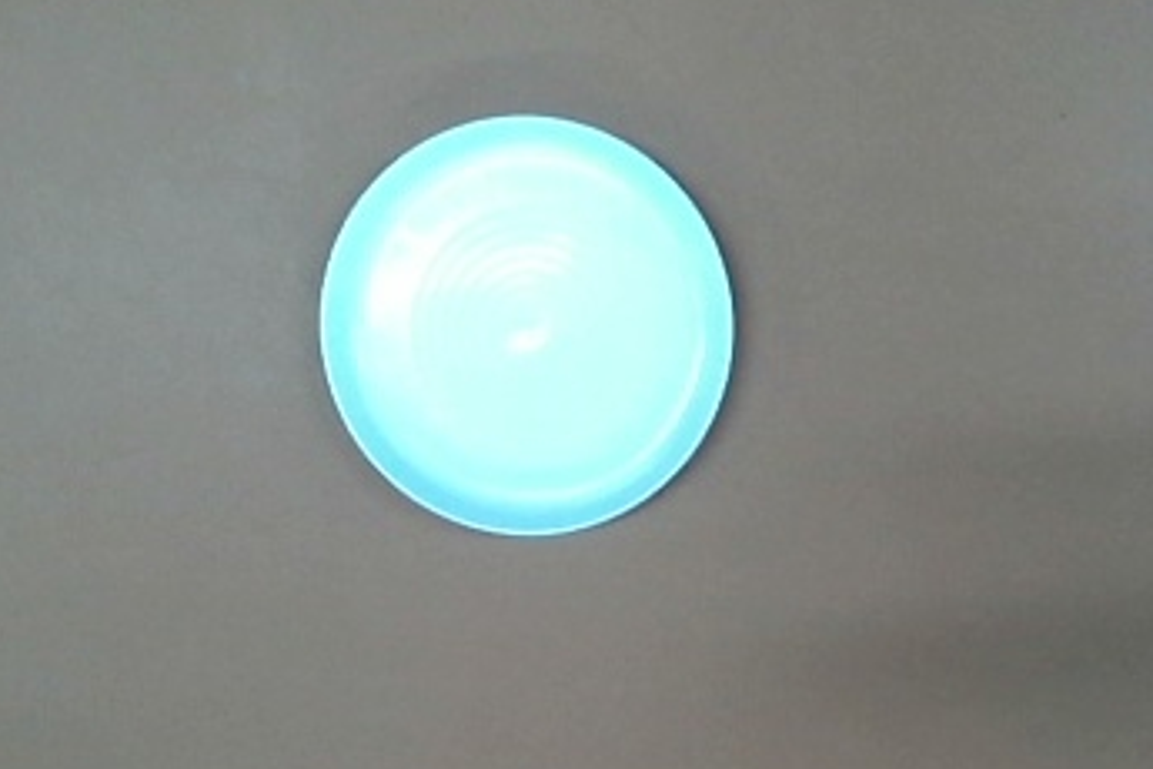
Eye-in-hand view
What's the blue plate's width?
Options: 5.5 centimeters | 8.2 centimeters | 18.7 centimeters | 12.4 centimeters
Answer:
18.7 centimeters
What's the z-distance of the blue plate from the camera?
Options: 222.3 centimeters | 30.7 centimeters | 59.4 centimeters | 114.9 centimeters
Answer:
59.4 centimeters
